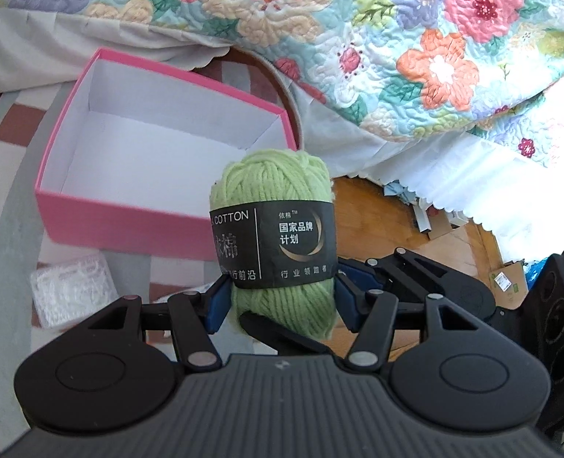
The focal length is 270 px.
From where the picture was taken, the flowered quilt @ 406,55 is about 322 millimeters away.
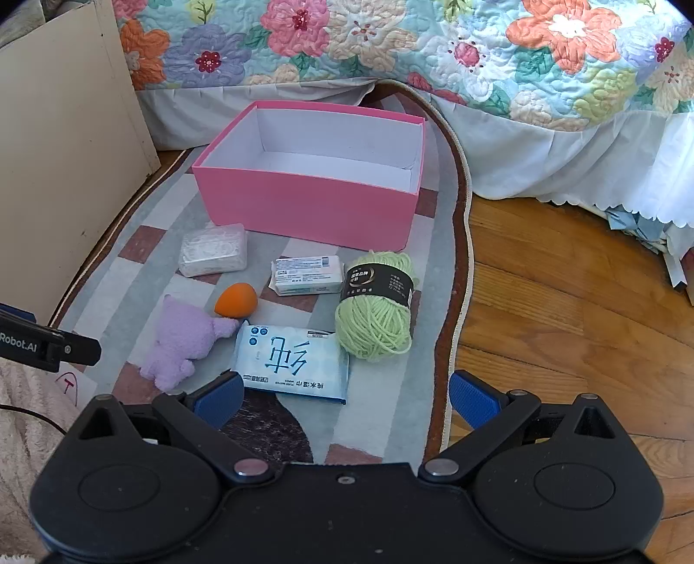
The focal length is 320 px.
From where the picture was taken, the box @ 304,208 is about 379 millimeters away.
